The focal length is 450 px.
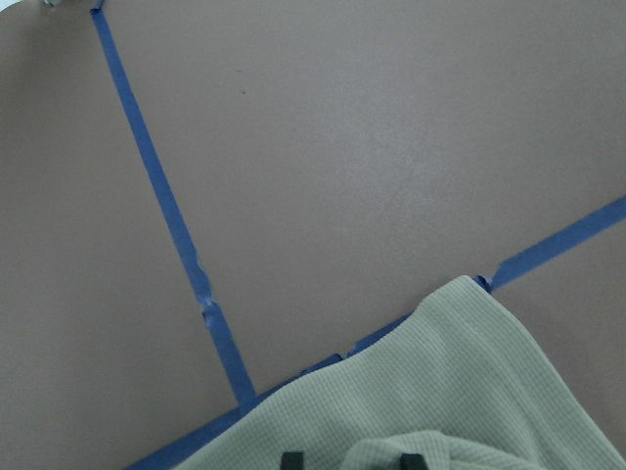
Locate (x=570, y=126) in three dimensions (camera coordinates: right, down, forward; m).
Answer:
(0.141, -0.058, 0.247)

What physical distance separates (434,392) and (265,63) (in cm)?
23.7

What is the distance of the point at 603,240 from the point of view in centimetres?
21.7

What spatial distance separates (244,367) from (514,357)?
12.4cm

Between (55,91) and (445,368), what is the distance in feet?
1.103

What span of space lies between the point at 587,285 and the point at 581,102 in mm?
109

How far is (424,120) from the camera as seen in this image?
0.876 feet

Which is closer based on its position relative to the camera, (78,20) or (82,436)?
(82,436)

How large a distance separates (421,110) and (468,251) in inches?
3.71

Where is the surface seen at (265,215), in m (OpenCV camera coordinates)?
(-0.028, -0.010, 0.259)

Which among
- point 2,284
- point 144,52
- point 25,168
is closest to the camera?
point 2,284

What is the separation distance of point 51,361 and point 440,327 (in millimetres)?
205

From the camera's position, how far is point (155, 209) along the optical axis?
10.86 inches

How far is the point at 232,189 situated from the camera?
27.2cm

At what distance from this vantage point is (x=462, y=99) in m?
0.269

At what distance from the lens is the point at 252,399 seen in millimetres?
215

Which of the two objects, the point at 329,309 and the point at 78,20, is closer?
the point at 329,309

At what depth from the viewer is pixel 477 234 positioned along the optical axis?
0.755 feet

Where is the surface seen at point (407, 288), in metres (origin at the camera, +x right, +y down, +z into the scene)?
(0.046, 0.027, 0.224)

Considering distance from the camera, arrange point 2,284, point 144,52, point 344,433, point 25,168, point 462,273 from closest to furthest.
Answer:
point 344,433
point 462,273
point 2,284
point 25,168
point 144,52

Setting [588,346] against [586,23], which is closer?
[588,346]

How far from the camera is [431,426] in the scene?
0.187 m

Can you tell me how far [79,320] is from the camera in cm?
25.2
